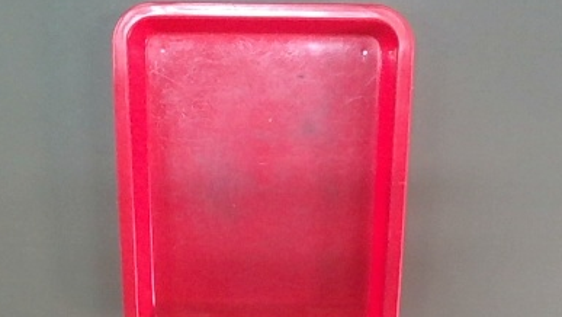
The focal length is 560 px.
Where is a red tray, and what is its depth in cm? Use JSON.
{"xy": [263, 115], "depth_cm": 53.0}
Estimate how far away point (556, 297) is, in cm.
56.8
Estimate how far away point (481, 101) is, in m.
0.53
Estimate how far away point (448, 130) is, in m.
0.53
